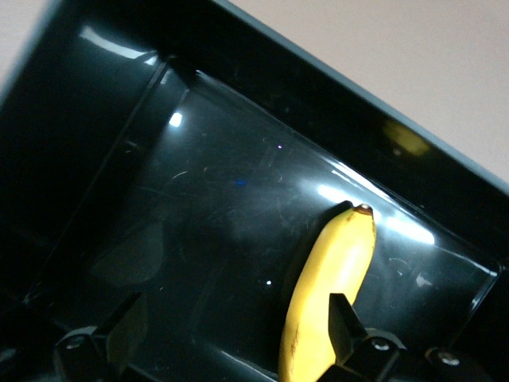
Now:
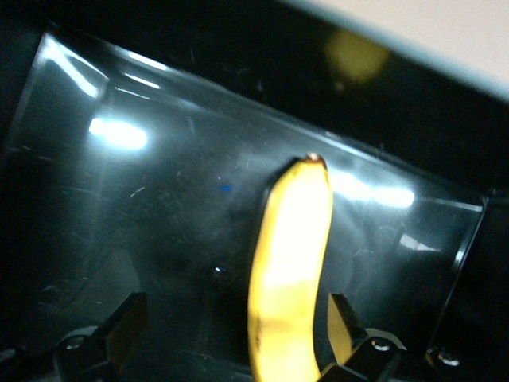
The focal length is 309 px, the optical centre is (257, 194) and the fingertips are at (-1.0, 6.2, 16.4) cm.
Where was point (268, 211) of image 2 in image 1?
[318, 243]
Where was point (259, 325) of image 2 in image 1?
[297, 336]
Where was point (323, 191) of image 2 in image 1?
[369, 239]
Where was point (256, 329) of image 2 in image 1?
[293, 338]
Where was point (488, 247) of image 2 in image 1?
[499, 310]
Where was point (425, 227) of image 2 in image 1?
[444, 277]
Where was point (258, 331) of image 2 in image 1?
[295, 340]
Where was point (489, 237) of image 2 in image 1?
[501, 301]
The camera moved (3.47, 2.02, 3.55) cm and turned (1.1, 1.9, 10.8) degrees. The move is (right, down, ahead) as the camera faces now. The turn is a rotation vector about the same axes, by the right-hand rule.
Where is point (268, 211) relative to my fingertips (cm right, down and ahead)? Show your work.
Match in image 1: (318, 243)
Lens distortion: small
Without the rotation = (318, 243) rotated by (-1.1, -1.9, -10.8) degrees = (316, 237)
Parallax in x = 316 - 268 = 48 px
Pixels from centre = 316 - 257 = 59 px
Depth = (focal length * move right - pixels from centre * move ahead) / parallax = (309 * 3.47 - 59 * 3.55) / 48 = (1072.23 - 209.45) / 48 = 862.78 / 48 = 18.0 cm
Right of the camera = (x - centre x) * depth / focal length = (268 - 257) * 18.0 / 309 = 0.6 cm
Down from the camera = (y - centre y) * depth / focal length = (211 - 194) * 18.0 / 309 = 1.0 cm
Offset = (right, down, depth) - fingertips = (0.6, 1.0, 18.0) - (-1.0, 6.2, 16.4) = (1.6, -5.2, 1.6) cm
If I closed now, would that point be between the fingertips? no
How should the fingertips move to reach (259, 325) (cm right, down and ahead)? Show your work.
Match in image 1: (297, 336)
Lens distortion: small
Without the rotation = (297, 336) rotated by (-1.1, -1.9, -10.8) degrees = (313, 333)
Parallax in x = 313 - 259 = 54 px
Pixels from centre = 313 - 257 = 56 px
Depth = (focal length * move right - pixels from centre * move ahead) / parallax = (309 * 3.47 - 56 * 3.55) / 54 = (1072.23 - 198.8) / 54 = 873.43 / 54 = 16.2 cm
Right of the camera = (x - centre x) * depth / focal length = (259 - 257) * 16.2 / 309 = 0.1 cm
Down from the camera = (y - centre y) * depth / focal length = (325 - 194) * 16.2 / 309 = 6.9 cm
Offset = (right, down, depth) - fingertips = (0.1, 6.9, 16.2) - (-1.0, 6.2, 16.4) = (1.1, 0.7, -0.2) cm
If I closed now, would that point be between the fingertips? yes
